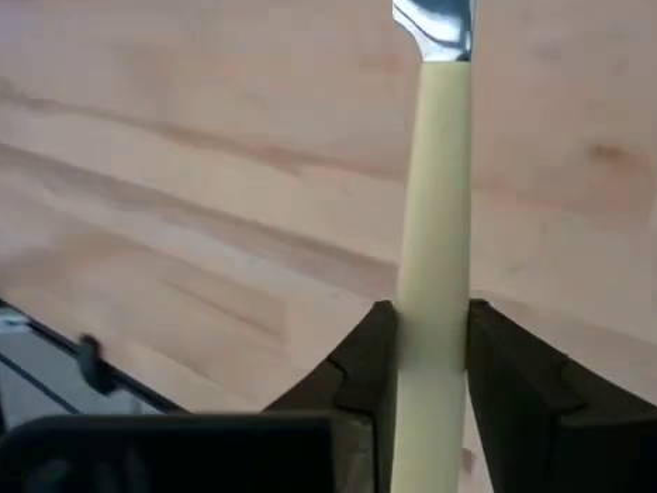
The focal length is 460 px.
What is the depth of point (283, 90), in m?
0.242
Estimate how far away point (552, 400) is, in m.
0.061
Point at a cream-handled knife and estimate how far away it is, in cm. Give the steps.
Position in the image: (432, 7)
Edge pixels: (403, 239), (469, 239)
Size in the image = 469 - 403 = 66 px
Actual size ≈ 1.5 cm
Depth = focal length * actual size / size in the image = 460 * 1.5 / 66 = 10.5 cm
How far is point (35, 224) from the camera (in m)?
0.418
